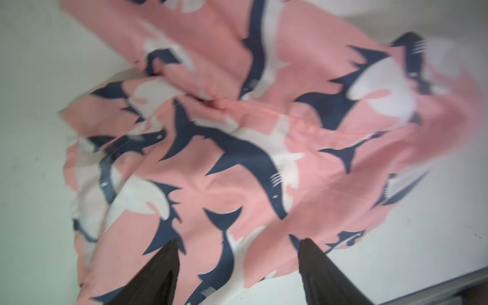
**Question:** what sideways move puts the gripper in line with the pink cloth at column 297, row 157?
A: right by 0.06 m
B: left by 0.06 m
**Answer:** A

